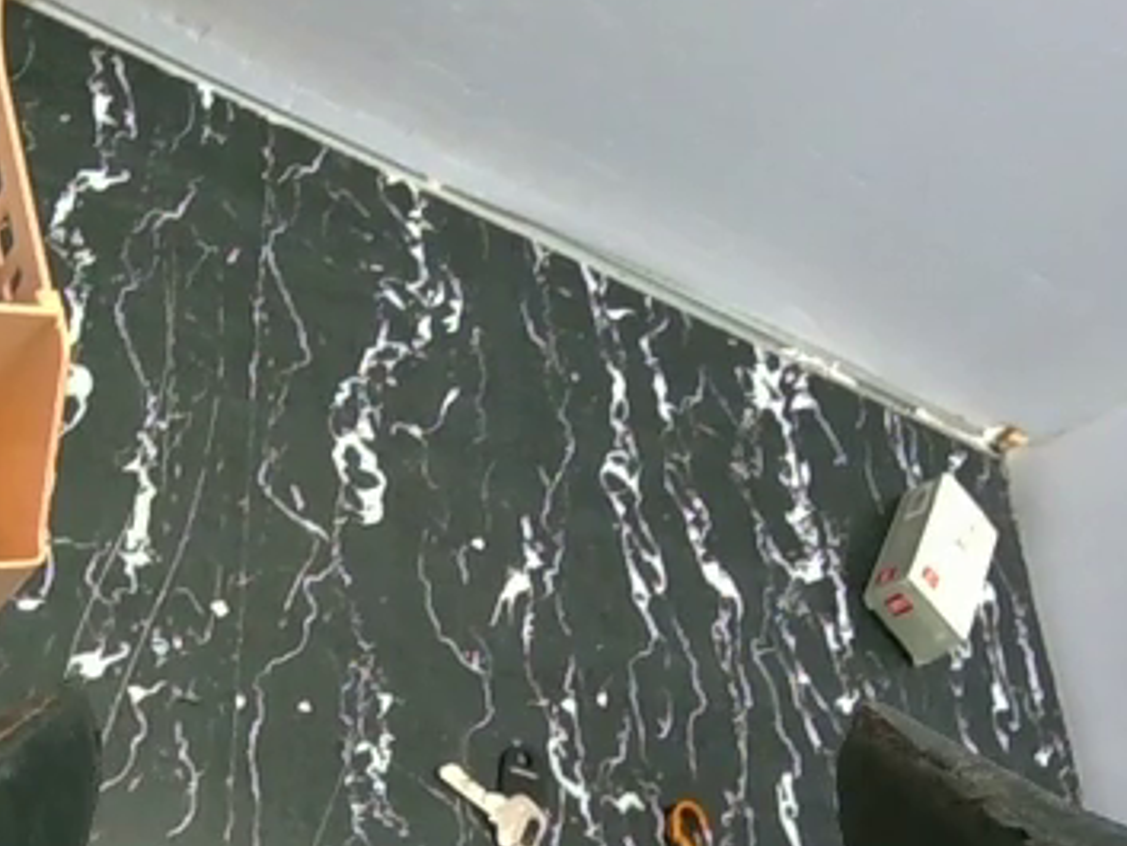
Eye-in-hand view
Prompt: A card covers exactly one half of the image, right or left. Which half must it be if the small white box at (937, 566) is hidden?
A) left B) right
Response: B

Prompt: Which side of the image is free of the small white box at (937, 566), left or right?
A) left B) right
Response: A

